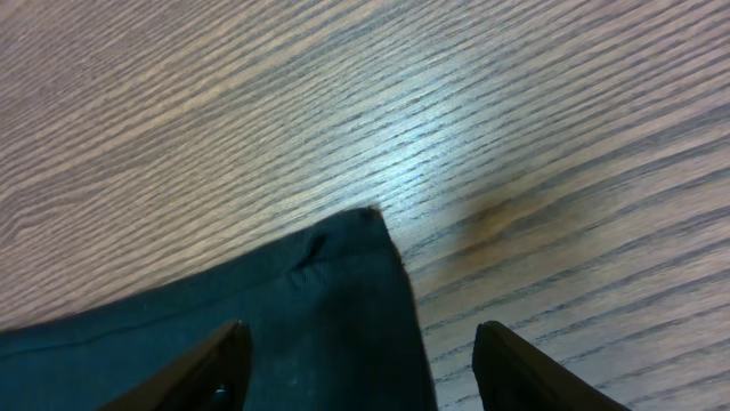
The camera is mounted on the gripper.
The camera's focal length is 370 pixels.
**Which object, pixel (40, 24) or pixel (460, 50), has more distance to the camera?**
Pixel (40, 24).

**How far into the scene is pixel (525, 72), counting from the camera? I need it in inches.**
5.3 in.

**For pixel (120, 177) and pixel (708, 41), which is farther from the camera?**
Pixel (120, 177).

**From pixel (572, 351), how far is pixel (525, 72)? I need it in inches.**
4.1 in.

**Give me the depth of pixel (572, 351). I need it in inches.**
5.3 in.

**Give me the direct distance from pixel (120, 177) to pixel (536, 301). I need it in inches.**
7.7 in.

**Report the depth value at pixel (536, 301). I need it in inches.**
5.4 in.

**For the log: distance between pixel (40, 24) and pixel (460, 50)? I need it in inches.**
8.4 in.

